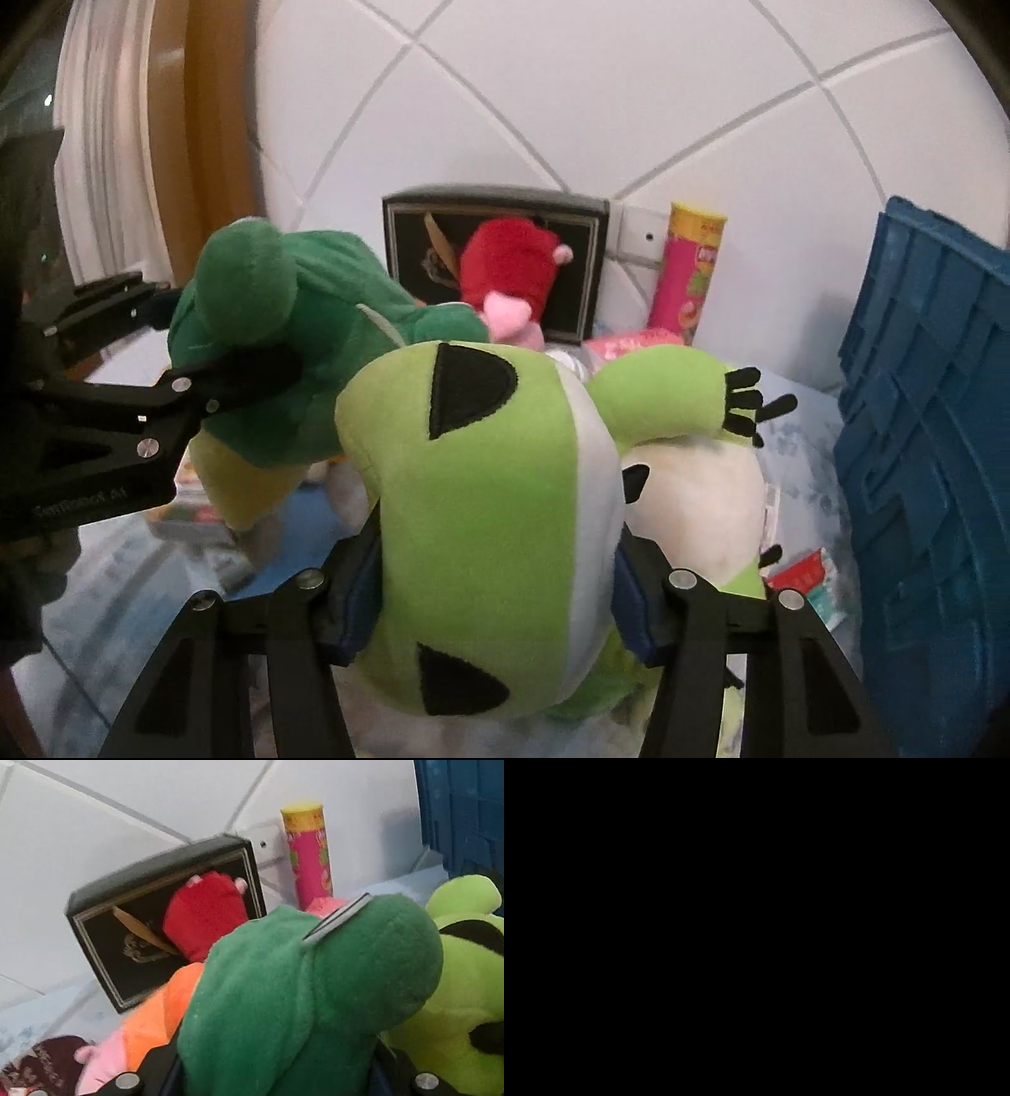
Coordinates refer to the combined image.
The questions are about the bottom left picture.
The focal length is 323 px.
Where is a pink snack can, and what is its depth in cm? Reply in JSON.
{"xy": [311, 855], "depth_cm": 49.2}
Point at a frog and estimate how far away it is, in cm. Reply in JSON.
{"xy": [500, 990], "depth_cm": 11.2}
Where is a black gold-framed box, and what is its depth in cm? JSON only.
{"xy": [129, 943], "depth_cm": 41.0}
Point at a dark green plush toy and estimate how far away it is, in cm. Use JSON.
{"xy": [301, 1001], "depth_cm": 8.3}
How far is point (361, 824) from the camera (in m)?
0.621
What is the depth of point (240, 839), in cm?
46.1
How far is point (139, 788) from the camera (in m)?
0.461
